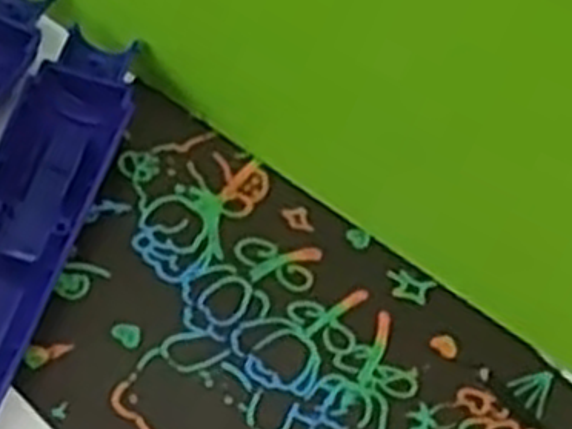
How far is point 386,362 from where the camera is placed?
39.7cm

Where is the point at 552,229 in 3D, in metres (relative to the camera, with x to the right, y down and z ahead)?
(0.098, 0.006, 0.451)

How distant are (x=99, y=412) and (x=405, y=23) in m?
0.176

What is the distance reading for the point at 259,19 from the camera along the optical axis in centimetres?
42.3

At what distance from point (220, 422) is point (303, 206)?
0.091m

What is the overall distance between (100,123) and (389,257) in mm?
112

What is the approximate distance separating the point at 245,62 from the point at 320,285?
85 mm

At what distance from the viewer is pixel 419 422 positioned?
0.387m

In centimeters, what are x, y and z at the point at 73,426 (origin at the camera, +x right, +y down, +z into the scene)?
(-6.7, 6.7, 36.3)

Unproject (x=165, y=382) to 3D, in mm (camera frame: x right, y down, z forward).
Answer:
(-39, 55, 379)

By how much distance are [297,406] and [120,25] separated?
0.503ft

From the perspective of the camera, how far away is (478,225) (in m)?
0.449

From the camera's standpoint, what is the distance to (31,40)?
42.3cm

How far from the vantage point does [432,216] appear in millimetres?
447

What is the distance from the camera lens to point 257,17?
42.3cm

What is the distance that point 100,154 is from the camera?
40.4 centimetres

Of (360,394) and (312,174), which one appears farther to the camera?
(312,174)

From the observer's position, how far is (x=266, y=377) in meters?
0.386

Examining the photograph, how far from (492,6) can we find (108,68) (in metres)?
0.138
